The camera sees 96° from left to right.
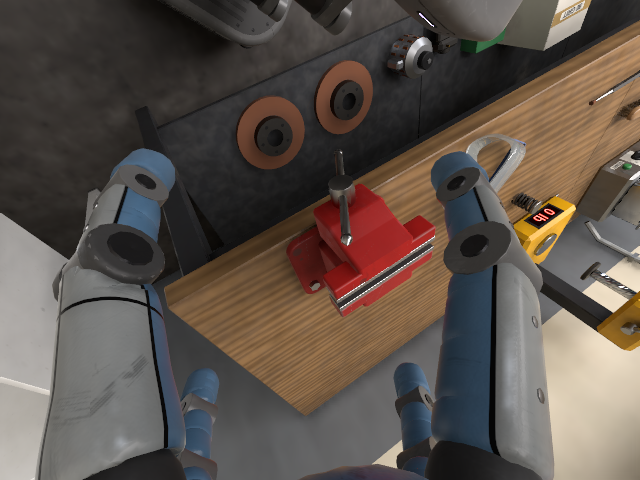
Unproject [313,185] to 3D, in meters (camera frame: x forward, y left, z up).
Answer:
(1.257, 0.028, 0.238)

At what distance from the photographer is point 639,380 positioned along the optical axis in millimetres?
786

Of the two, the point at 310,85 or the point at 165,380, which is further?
the point at 310,85

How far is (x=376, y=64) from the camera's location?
106.9 centimetres

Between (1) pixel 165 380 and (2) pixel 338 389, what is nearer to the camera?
(1) pixel 165 380

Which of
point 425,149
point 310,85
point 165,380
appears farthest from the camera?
point 310,85

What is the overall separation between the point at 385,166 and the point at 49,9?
984 millimetres

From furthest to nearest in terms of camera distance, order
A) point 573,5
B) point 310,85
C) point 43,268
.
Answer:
point 573,5, point 310,85, point 43,268

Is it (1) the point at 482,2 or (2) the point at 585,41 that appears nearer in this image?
(1) the point at 482,2

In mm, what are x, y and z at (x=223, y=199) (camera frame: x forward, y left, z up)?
(1077, 361, 151)

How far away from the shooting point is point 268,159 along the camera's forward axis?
105.3 centimetres

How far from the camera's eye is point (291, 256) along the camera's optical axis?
40.4 centimetres

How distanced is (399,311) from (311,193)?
27.11 inches

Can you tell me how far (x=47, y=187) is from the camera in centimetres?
96.6

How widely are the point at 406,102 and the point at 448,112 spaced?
12.26 inches

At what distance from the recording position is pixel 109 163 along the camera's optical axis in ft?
3.33

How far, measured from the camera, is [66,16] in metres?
0.77

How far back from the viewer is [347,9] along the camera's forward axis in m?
0.46

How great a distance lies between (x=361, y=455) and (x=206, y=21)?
1.23 m

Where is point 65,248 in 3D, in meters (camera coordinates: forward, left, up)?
(1.106, 0.977, -0.033)

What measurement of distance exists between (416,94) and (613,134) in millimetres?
686

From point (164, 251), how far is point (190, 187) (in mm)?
494

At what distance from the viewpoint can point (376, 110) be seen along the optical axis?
1191mm
